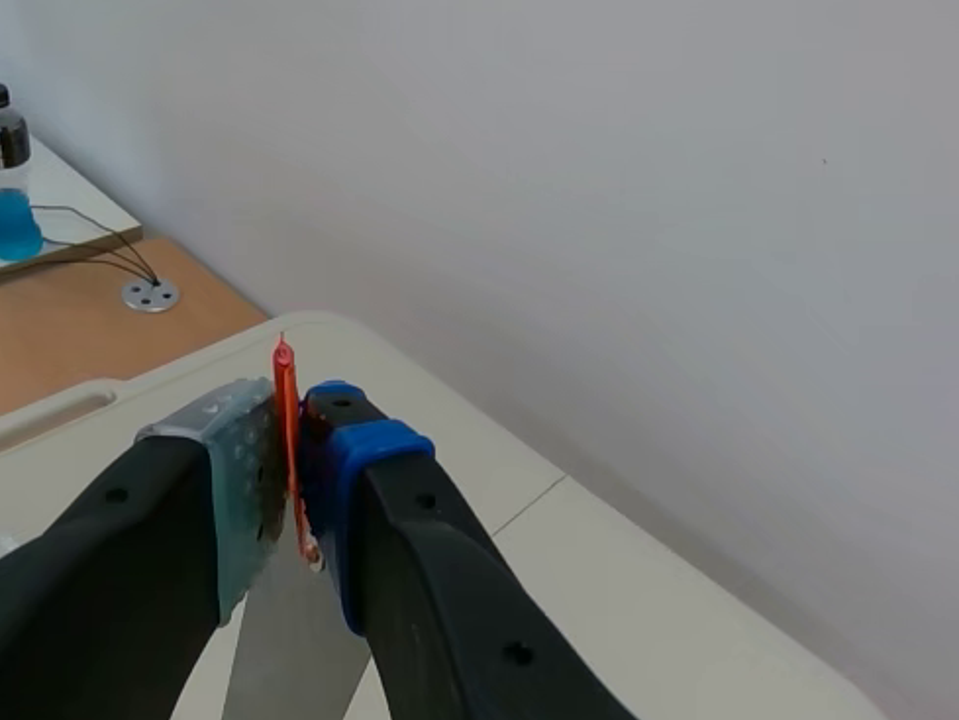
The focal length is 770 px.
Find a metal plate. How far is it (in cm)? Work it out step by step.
Location: (142, 297)
Endpoints: (122, 298), (179, 294)
Apparent size = √((179 - 122)² + (298 - 294)²) = 57 px
Actual size ≈ 7.3 cm
Distance from the camera = focal length · actual size / apparent size = 770 · 7.3 / 57 = 98.6 cm
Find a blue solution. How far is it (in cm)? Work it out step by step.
Location: (14, 238)
Endpoints: (14, 191), (14, 259)
Apparent size = 259 - 191 = 68 px
Actual size ≈ 8.9 cm
Distance from the camera = focal length · actual size / apparent size = 770 · 8.9 / 68 = 100.8 cm
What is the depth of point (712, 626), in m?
0.50
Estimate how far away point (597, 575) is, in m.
0.51
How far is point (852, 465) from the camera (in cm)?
56.6
